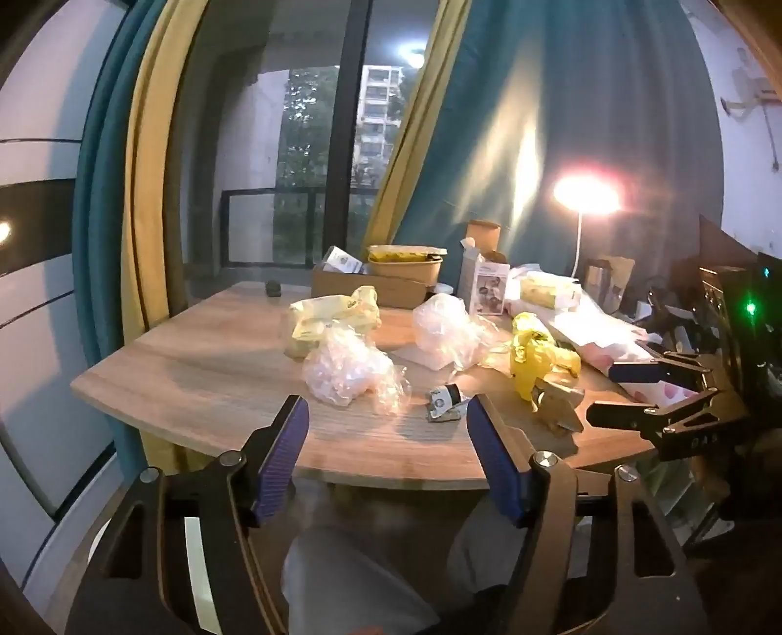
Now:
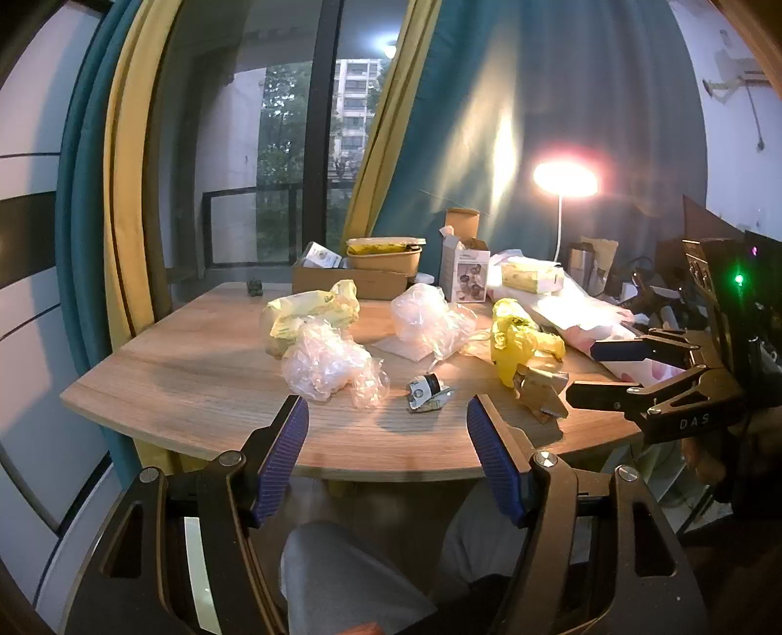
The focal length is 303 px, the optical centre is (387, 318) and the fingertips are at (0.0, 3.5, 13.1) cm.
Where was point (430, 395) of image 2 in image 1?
[450, 405]
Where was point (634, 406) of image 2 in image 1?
[649, 425]
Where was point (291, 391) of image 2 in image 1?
[310, 394]
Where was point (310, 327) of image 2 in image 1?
[335, 331]
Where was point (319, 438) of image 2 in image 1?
[339, 443]
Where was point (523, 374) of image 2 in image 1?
[541, 388]
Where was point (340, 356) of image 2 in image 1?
[363, 362]
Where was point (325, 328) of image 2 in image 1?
[349, 333]
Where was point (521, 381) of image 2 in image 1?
[539, 395]
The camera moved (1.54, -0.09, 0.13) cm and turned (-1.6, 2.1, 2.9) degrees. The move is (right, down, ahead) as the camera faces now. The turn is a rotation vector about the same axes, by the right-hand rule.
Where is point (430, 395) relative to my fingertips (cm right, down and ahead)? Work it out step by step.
Match in image 1: (450, 405)
Lens distortion: too large to triangulate
Estimated depth ~ 29.0 cm
Right of the camera ~ 4.2 cm
Down from the camera ~ 7.6 cm
From the fingertips = (right, down, depth) - fingertips = (4.2, 7.6, 29.0) - (0.0, 3.5, 13.1) = (4.2, 4.1, 15.9) cm
Between the fingers? no
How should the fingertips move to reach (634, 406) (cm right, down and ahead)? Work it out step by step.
Match in image 1: (649, 425)
Lens distortion: too large to triangulate
Estimated depth ~ 12.2 cm
Right of the camera ~ 13.8 cm
Down from the camera ~ 4.9 cm
From the fingertips = (right, down, depth) - fingertips = (13.8, 4.9, 12.2) - (0.0, 3.5, 13.1) = (13.8, 1.4, -0.9) cm
Between the fingers? no
